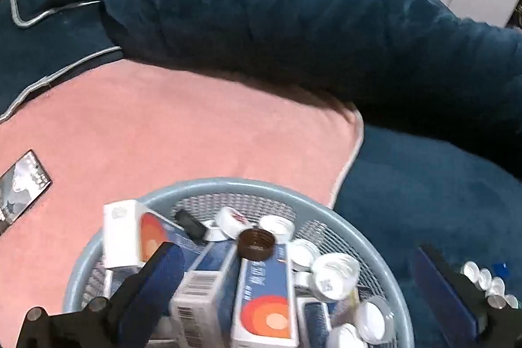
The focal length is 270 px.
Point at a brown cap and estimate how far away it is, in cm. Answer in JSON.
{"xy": [255, 243], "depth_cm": 20.1}
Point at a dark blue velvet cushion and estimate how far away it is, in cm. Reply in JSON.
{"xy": [270, 1], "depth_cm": 38.5}
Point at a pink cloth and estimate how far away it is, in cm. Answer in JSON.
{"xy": [127, 129], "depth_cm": 32.1}
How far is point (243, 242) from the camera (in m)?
0.20
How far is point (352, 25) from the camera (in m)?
0.39
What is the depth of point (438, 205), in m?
0.41
